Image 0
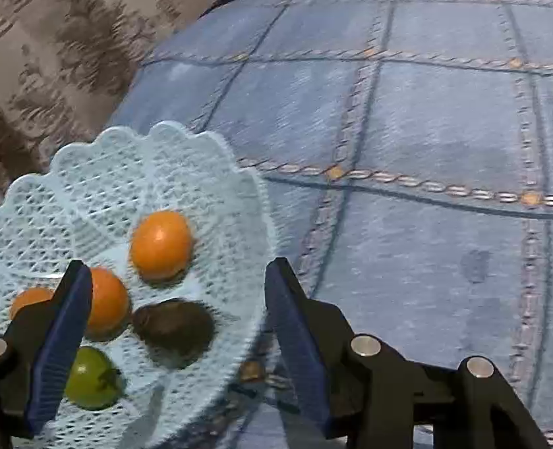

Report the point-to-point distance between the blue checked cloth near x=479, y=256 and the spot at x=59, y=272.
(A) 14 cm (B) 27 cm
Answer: (B) 27 cm
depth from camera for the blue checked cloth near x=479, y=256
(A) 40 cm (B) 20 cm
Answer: (B) 20 cm
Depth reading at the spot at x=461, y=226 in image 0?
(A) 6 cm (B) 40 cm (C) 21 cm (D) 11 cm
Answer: (C) 21 cm
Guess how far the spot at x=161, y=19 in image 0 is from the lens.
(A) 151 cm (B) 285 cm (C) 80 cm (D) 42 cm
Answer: (D) 42 cm
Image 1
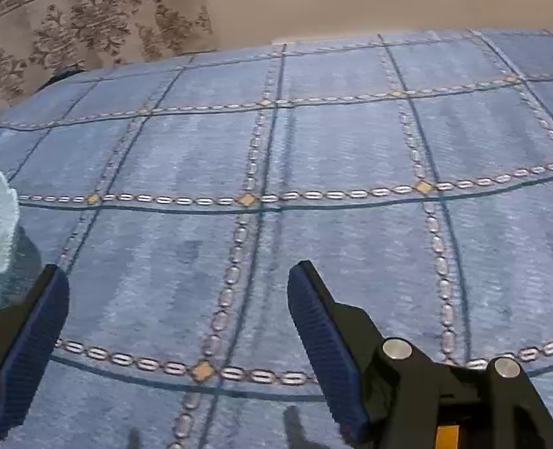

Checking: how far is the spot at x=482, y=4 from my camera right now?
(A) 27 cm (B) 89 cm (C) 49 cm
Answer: (B) 89 cm
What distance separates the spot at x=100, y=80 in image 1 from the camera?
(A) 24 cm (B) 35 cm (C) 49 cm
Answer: (C) 49 cm
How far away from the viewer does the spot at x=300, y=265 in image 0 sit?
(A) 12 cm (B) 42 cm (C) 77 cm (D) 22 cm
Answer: (D) 22 cm
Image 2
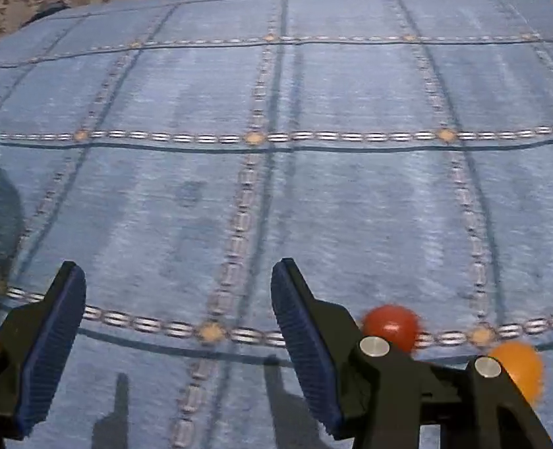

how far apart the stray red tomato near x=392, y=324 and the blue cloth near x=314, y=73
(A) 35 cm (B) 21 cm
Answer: (B) 21 cm
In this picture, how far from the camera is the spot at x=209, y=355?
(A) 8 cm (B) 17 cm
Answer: (B) 17 cm
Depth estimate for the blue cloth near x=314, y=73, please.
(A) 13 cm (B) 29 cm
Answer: (B) 29 cm
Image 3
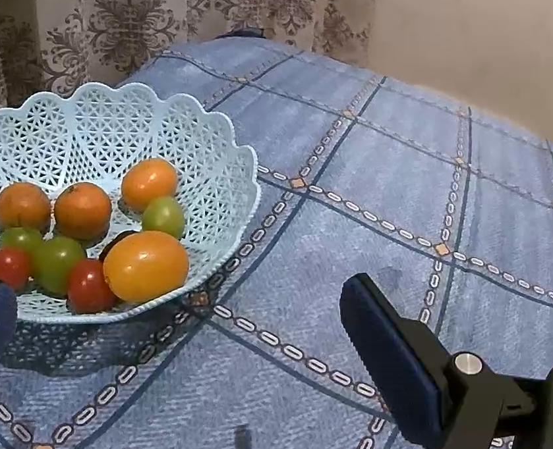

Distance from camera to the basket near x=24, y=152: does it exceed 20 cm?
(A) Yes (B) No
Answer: (A) Yes
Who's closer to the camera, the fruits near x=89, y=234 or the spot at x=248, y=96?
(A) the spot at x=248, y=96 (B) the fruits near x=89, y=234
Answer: (B) the fruits near x=89, y=234
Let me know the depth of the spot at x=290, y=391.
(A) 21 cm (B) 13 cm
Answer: (A) 21 cm
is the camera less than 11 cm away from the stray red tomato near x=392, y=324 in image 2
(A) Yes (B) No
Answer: (B) No
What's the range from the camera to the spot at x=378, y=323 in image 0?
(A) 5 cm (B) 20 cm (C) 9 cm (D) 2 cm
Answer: (B) 20 cm
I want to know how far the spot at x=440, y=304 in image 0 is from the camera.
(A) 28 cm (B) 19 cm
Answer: (B) 19 cm
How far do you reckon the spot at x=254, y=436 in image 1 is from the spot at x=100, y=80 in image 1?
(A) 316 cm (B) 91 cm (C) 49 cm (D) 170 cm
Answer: (C) 49 cm
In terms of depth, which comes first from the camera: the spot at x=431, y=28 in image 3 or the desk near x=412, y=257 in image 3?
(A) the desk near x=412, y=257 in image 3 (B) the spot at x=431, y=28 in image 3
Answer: (A) the desk near x=412, y=257 in image 3
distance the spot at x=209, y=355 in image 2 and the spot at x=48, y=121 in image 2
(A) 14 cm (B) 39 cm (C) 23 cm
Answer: (C) 23 cm
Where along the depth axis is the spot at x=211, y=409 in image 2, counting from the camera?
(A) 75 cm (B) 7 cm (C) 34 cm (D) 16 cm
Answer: (D) 16 cm
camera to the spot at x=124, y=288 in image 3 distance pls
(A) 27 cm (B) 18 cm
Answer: (B) 18 cm
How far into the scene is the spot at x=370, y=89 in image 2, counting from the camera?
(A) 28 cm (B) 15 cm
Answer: (A) 28 cm
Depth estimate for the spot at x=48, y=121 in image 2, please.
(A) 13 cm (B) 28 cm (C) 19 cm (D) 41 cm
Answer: (B) 28 cm
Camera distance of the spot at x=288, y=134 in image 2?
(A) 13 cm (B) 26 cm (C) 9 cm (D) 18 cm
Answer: (B) 26 cm
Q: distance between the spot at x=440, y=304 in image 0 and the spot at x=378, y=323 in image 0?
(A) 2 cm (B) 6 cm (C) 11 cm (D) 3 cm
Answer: (D) 3 cm
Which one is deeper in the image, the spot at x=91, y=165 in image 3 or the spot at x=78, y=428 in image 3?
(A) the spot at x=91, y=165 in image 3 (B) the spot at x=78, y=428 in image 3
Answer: (A) the spot at x=91, y=165 in image 3
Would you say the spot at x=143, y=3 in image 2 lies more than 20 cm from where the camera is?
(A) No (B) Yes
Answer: (B) Yes
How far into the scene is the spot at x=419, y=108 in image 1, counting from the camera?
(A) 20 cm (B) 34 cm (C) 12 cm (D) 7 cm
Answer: (B) 34 cm
